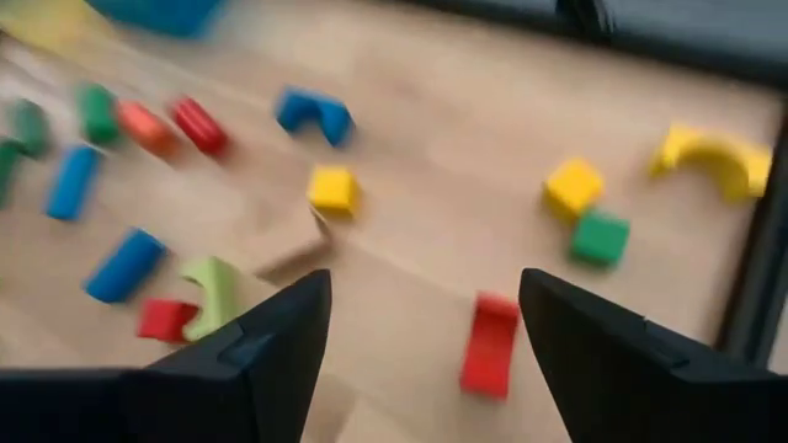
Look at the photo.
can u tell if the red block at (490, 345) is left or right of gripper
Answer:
right
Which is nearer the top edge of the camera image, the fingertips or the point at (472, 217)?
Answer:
the point at (472, 217)
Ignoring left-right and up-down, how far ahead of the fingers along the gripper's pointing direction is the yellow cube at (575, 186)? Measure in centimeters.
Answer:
around 17.4 centimeters
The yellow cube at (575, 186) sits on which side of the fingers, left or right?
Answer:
right
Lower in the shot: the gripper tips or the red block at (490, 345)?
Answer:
the red block at (490, 345)
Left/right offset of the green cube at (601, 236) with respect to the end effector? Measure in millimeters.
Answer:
126 millimeters to the right
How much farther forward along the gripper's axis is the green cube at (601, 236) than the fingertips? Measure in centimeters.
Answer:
around 14.6 centimeters
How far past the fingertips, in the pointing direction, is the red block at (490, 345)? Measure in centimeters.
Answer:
around 12.5 centimeters
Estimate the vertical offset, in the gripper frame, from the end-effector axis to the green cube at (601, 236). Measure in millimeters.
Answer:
45 millimeters down
